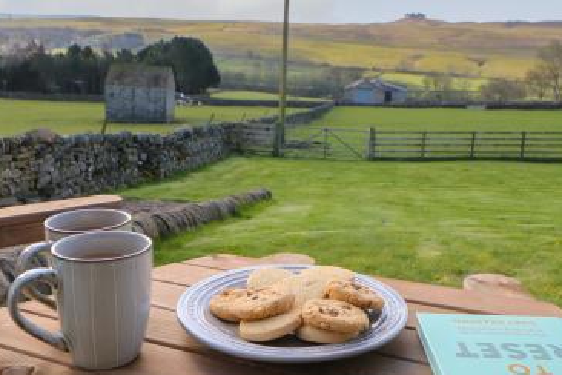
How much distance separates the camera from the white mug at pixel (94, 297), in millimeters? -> 549 mm
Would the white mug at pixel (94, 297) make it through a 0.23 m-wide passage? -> yes
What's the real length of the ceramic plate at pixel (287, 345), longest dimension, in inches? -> 7.3 in
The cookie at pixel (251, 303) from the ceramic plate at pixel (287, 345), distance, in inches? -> 1.9 in
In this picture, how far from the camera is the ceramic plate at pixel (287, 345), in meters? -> 0.590 m
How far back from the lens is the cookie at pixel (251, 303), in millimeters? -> 614 mm
